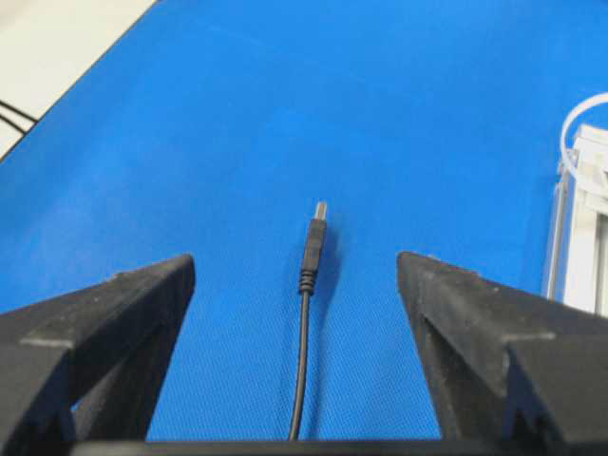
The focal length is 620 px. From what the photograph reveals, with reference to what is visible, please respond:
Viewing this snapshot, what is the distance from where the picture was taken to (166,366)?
138 mm

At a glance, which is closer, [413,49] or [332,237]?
[332,237]

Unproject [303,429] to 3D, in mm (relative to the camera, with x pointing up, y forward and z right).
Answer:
(-73, 233, 1)

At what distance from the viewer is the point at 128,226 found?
286mm

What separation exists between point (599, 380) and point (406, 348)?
177 mm

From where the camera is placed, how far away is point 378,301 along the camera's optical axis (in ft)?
0.883

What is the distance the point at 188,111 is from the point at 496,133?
0.550 feet

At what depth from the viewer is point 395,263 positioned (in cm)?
28.1

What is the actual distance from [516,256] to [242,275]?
0.127 m

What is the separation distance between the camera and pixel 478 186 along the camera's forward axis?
0.312 m

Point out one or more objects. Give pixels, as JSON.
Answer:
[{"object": "wire", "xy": [306, 314]}]

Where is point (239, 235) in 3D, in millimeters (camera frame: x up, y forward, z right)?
(1, 287, -28)

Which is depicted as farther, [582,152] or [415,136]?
[415,136]

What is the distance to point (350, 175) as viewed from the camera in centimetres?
31.3

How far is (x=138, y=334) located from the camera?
0.120 metres

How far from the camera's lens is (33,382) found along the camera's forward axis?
8.5cm

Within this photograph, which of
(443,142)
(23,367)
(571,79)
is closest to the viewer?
(23,367)
